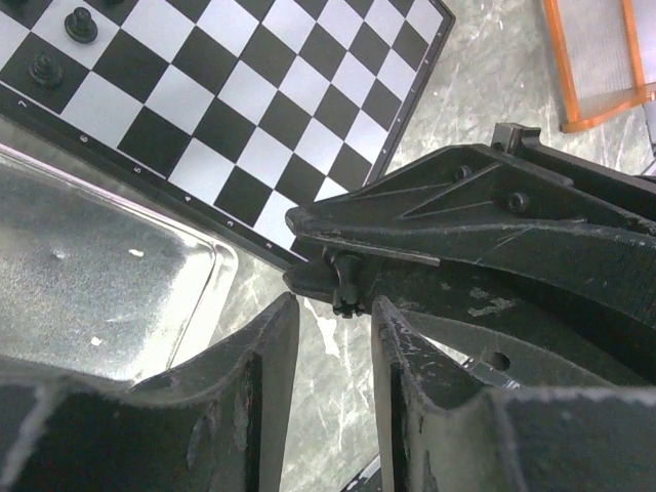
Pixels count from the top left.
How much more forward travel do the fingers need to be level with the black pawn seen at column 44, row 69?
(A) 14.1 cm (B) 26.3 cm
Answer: (A) 14.1 cm
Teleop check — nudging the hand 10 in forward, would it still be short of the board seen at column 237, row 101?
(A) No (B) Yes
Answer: (A) No
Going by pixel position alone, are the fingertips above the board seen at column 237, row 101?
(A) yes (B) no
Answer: (B) no
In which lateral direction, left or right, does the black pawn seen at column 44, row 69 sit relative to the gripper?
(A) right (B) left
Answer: (B) left
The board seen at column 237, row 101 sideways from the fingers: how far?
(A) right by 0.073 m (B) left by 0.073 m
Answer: (B) left by 0.073 m
